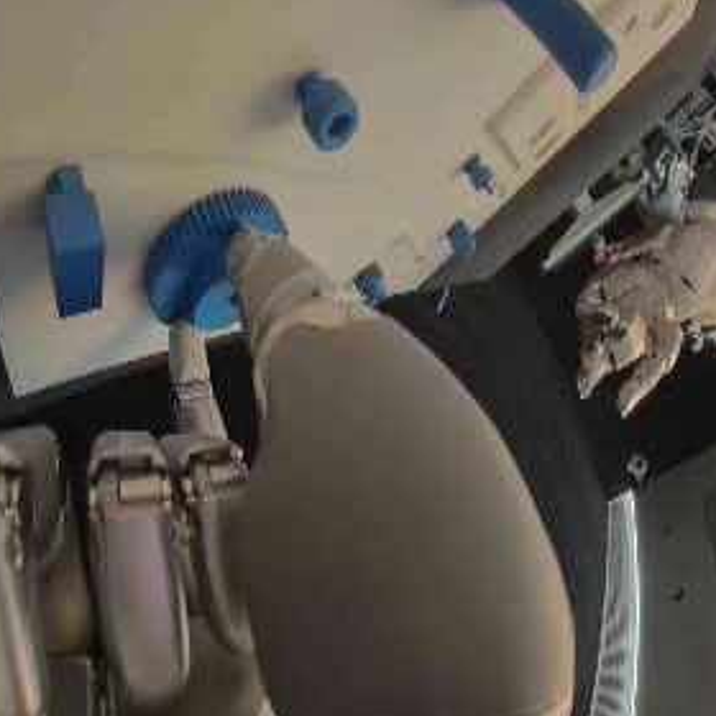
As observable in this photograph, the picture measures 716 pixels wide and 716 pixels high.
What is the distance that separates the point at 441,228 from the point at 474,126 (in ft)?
0.37

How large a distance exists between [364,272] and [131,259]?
17.5 cm

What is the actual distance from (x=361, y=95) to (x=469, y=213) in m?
0.23

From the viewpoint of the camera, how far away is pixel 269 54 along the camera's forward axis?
66 millimetres

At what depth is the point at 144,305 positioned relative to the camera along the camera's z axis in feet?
0.41

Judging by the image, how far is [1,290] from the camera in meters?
0.07

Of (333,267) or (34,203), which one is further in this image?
(333,267)

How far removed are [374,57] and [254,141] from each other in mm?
39

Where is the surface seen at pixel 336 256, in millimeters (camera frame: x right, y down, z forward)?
(-12, -50, 211)

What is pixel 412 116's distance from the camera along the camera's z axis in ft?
0.41

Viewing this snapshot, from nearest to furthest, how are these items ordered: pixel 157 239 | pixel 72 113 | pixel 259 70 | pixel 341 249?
pixel 72 113, pixel 259 70, pixel 157 239, pixel 341 249

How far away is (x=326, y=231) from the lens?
6.92 inches

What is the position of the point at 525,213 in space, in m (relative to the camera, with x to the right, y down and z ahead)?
(0.230, -0.156, 0.437)

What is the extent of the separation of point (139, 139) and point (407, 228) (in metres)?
0.20

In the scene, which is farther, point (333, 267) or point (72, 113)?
point (333, 267)

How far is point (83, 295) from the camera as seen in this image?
0.06 meters

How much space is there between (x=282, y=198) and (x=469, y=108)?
101 mm

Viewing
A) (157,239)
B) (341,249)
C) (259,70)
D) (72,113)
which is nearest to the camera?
(72,113)

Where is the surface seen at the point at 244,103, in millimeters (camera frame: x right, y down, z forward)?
(-25, -50, 72)

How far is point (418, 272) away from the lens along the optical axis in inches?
14.22

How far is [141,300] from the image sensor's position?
0.394 ft

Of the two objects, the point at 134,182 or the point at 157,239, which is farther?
the point at 157,239

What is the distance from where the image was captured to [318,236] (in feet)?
0.58
